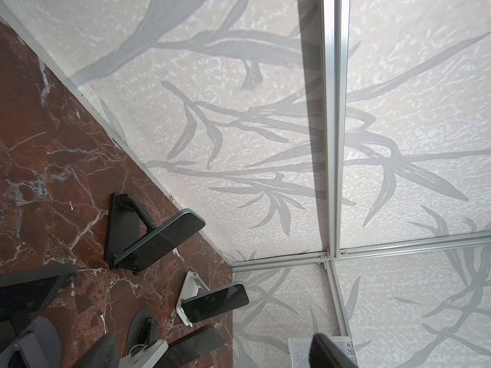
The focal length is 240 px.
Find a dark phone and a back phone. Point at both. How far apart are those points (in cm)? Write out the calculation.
Dark phone: pixel (228, 297), depth ≈ 54.6 cm
Back phone: pixel (163, 240), depth ≈ 38.2 cm
Gap in the image plane ≈ 17.9 cm
Depth gap = 54.6 - 38.2 = 16.4 cm
Distance = sqrt(gap in the image plane^2 + depth gap^2) = sqrt(17.9^2 + 16.4^2) = 24.3 cm
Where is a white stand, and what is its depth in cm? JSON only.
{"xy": [192, 282], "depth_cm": 63.0}
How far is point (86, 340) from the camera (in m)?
0.334
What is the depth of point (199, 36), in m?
0.355
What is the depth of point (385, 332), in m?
0.747
